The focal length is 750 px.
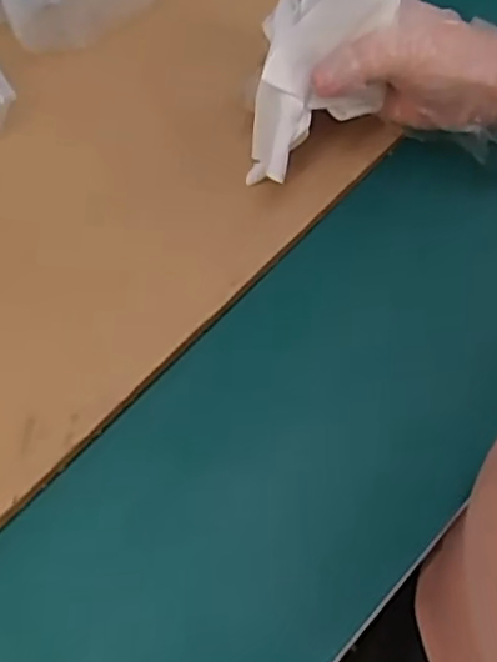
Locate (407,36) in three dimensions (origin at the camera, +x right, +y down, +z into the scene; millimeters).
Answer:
(84, -156, 376)

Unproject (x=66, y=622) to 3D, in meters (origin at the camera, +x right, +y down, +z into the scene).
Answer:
(-0.088, 0.143, 0.413)

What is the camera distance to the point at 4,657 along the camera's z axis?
40.9 cm

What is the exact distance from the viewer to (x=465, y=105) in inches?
15.46

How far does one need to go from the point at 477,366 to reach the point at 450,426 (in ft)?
0.13

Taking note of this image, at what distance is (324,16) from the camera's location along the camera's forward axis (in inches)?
14.38

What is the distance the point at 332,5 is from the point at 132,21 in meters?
0.16

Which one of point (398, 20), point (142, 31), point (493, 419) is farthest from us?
point (142, 31)

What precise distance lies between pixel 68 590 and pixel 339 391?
0.17 m

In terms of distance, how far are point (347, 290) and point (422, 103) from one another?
0.398ft

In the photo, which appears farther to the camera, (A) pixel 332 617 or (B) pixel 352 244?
(B) pixel 352 244

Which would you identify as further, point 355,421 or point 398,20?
point 355,421

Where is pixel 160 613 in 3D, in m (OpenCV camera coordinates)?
(-0.042, 0.142, 0.414)

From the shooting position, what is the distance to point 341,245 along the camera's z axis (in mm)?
456

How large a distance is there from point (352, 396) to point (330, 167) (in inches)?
5.32

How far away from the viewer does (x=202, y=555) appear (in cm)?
42.0

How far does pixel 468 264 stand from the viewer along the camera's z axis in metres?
0.45

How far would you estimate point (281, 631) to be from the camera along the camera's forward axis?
16.03 inches

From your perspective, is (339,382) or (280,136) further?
(339,382)

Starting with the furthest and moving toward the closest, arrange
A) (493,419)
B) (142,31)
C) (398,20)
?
1. (142,31)
2. (493,419)
3. (398,20)

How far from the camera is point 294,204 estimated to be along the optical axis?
1.471ft

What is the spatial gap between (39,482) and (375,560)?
0.18 meters

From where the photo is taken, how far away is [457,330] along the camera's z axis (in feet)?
1.47
